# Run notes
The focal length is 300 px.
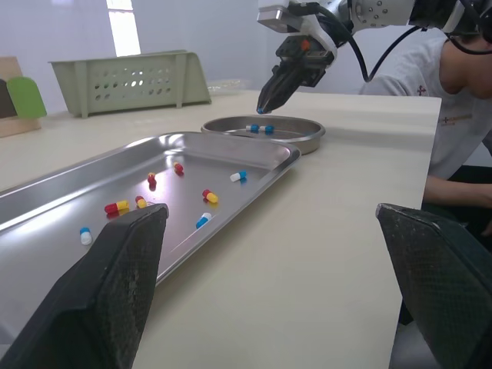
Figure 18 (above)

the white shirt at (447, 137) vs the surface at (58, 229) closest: surface at (58, 229)
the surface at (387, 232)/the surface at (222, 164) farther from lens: surface at (222, 164)
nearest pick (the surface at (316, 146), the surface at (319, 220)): surface at (319, 220)
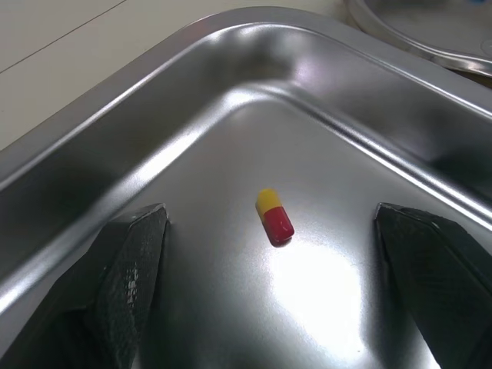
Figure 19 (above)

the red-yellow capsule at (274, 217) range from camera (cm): 10
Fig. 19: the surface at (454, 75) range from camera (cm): 10
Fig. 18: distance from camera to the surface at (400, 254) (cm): 9
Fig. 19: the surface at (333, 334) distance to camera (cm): 9
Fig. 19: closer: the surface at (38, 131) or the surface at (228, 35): surface at (38, 131)
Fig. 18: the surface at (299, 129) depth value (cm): 42
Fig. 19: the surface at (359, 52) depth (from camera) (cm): 11
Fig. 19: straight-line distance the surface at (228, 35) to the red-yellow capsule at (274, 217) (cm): 7
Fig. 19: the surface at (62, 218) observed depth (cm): 10
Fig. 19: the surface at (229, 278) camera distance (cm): 10
